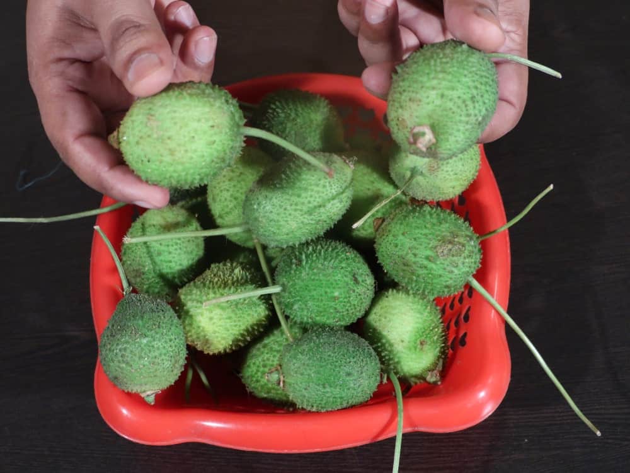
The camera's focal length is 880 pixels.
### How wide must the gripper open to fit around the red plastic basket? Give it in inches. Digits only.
7.7

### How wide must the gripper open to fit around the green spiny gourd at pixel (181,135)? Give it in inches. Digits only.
1.7

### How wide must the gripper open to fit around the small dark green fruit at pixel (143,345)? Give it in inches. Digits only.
1.7

